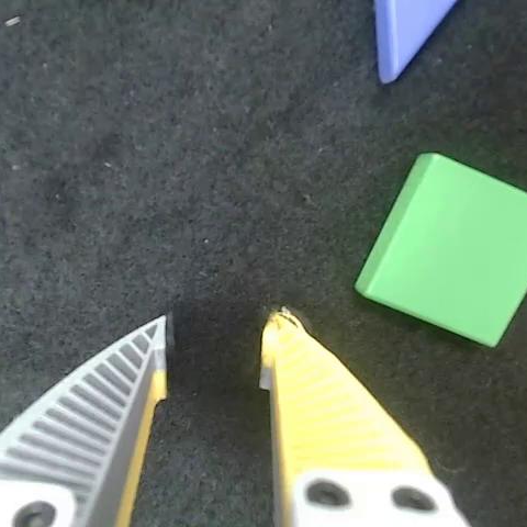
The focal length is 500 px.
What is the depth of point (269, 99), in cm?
13.0
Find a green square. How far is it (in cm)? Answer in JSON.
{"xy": [462, 247], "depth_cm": 12.6}
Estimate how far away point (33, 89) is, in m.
0.13
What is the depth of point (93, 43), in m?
0.13
